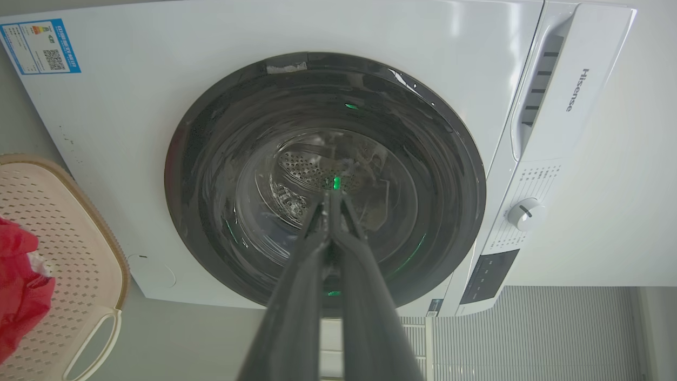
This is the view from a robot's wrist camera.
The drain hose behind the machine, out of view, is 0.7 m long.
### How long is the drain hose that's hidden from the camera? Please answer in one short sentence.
The drain hose is 0.7 m long.

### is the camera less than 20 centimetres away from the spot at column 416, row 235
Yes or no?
no

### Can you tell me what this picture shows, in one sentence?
A gripper points at the round dark door of a white front-loading washing machine, seen sideways, with a perforated basket holding something red nearby.

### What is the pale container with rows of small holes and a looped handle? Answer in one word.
Basket

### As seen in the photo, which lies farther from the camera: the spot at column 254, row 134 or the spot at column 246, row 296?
spot at column 246, row 296

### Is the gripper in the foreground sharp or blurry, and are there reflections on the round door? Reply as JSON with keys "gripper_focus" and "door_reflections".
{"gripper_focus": "blurry", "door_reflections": true}

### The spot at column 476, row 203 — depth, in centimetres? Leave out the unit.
39.9

